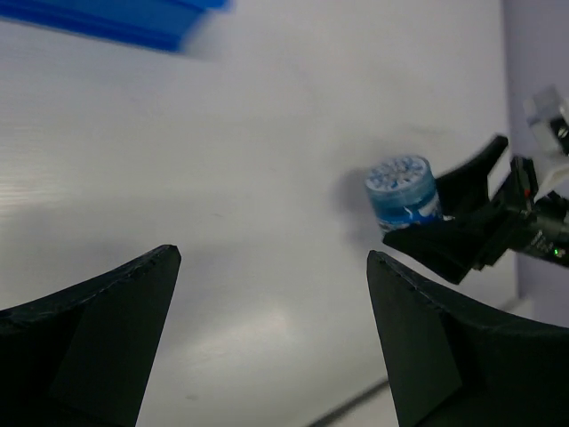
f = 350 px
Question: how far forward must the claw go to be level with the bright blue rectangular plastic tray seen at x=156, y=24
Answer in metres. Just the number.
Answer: 0.181

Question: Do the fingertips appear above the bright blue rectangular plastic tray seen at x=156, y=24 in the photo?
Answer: no

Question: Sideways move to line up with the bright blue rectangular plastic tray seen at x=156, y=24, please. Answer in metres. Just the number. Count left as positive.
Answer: 0.087

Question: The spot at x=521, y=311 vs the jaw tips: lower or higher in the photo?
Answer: lower

